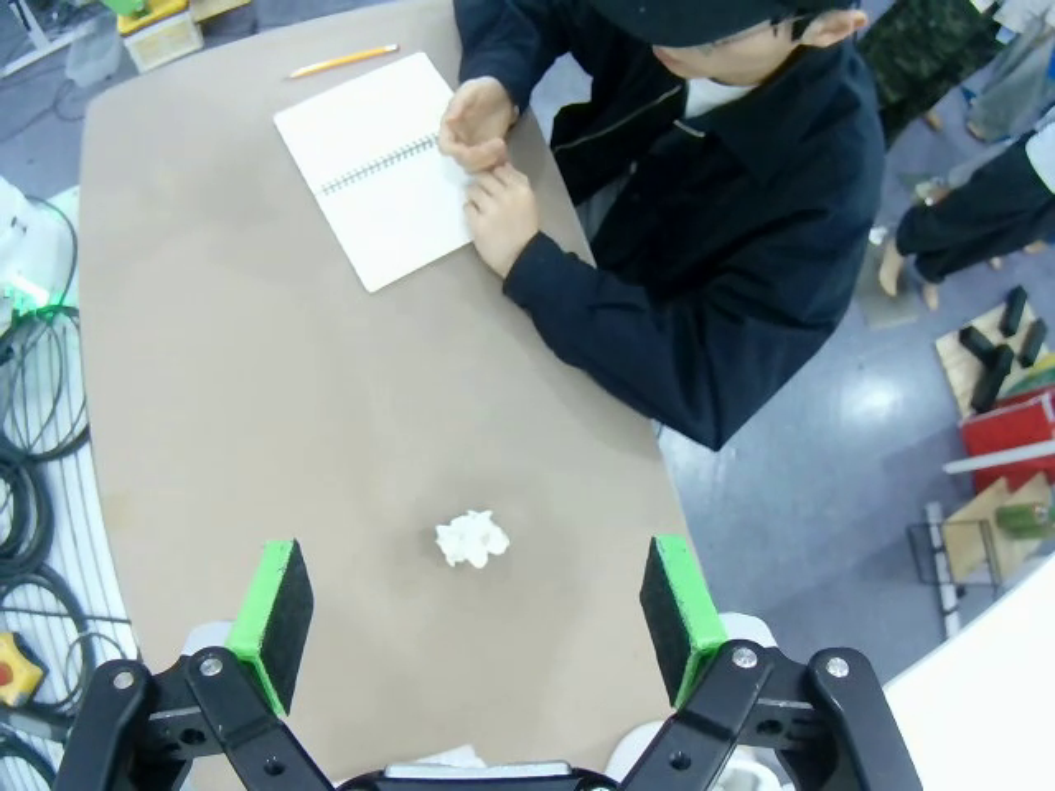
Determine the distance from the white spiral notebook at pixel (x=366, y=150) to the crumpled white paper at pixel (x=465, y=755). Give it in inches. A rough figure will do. 26
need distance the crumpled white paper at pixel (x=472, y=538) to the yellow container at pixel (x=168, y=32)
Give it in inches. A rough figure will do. 77
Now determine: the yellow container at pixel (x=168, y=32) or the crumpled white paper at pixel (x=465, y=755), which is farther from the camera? yellow container
